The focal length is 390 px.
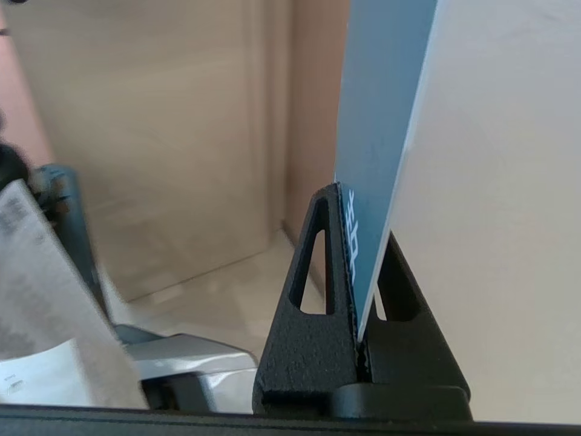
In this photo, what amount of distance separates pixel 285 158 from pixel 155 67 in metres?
0.382

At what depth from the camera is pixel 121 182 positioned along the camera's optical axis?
2.516 ft

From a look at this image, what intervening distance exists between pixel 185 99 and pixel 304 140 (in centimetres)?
26.2

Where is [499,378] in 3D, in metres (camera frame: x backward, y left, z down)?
(-0.473, -0.261, 0.200)

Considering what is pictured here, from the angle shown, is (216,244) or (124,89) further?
(216,244)

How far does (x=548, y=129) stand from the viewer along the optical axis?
314 mm

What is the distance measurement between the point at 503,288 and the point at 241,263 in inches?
29.29

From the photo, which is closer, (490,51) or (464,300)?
(490,51)

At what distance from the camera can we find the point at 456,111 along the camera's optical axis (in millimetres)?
397

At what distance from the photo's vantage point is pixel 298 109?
2.720ft

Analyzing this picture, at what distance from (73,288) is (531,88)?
0.438 m

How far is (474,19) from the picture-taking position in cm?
34.3

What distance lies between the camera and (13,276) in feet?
0.902

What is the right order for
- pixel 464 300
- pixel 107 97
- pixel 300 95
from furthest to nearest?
pixel 300 95 > pixel 107 97 > pixel 464 300

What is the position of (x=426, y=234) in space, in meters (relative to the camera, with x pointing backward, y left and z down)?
(-0.509, -0.180, 0.022)

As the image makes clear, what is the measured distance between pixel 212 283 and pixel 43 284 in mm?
721

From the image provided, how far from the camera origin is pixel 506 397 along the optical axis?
474 millimetres

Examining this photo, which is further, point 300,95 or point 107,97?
point 300,95

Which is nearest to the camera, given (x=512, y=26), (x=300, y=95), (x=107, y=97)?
(x=512, y=26)

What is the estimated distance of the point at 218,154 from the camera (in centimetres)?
83.6

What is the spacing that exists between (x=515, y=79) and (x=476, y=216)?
0.492 feet

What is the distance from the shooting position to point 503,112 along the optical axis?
34.6 cm

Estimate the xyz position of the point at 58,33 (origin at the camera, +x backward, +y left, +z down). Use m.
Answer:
(-0.568, 0.333, -0.265)
